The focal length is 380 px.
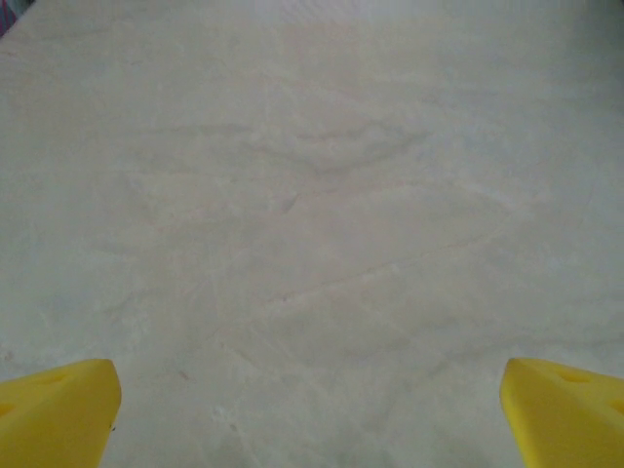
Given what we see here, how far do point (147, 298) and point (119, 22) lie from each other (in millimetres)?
264

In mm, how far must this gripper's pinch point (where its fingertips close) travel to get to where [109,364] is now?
48

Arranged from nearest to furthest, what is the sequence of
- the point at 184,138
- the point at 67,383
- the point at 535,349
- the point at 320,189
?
the point at 67,383 → the point at 535,349 → the point at 320,189 → the point at 184,138

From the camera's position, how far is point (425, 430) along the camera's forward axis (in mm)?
128

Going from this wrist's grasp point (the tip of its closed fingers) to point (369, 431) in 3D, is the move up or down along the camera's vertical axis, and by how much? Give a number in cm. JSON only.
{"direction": "down", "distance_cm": 3.1}

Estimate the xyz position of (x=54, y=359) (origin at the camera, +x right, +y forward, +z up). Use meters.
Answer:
(-0.103, 0.154, -0.050)

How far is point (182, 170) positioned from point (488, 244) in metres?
0.158

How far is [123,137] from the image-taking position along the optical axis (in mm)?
228

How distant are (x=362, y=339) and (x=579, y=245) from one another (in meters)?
0.102

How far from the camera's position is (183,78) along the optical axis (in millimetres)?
257

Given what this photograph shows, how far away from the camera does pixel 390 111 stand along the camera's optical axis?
21.8 centimetres

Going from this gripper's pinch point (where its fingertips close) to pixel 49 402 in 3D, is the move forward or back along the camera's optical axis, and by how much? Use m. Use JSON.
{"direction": "back", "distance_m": 0.023}

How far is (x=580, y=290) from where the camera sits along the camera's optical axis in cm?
14.9

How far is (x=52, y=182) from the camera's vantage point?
213 mm

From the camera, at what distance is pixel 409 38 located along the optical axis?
25.8 centimetres

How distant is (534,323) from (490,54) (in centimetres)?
17.9

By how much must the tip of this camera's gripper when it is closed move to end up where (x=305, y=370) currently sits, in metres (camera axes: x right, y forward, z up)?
(-0.001, 0.050, -0.015)

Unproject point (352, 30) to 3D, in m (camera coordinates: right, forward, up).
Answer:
(0.033, 0.270, 0.145)

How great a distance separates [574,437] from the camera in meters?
0.069

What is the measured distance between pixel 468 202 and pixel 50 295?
0.643ft

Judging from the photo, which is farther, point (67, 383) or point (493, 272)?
point (493, 272)

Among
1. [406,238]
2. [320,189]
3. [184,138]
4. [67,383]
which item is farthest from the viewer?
[184,138]

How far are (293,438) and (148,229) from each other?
0.385 ft

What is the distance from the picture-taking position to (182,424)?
136mm

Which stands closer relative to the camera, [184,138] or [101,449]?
[101,449]

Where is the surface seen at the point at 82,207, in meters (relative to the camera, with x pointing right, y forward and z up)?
(-0.118, 0.200, 0.015)

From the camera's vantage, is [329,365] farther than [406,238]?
No
